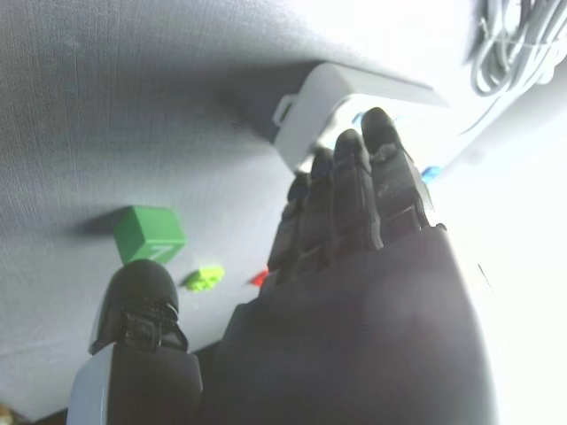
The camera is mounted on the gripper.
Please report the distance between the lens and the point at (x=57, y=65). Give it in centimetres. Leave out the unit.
10.2
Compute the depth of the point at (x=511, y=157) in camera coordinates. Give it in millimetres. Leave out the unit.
434
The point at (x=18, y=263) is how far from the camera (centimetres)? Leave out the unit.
16.7
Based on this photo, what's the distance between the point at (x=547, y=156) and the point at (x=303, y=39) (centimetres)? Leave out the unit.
44.5
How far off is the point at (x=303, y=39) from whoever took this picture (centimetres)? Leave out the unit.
14.6
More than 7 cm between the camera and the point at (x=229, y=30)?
Yes
